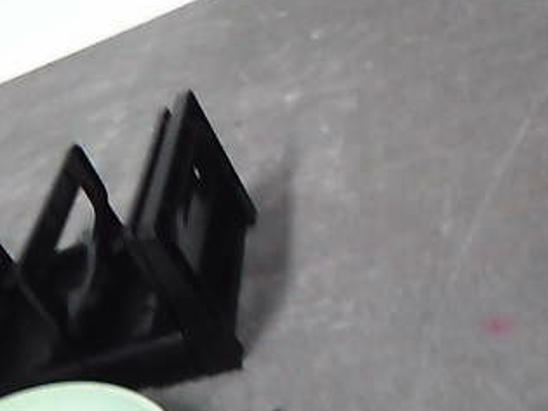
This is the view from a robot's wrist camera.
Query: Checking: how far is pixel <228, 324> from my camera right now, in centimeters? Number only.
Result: 33.8
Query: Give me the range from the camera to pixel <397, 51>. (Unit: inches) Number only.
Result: 20.0
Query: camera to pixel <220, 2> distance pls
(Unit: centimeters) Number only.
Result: 73.3
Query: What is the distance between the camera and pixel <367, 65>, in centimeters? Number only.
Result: 51.0
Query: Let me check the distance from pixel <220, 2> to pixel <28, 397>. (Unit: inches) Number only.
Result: 19.0
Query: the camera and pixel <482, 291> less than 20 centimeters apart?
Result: No.
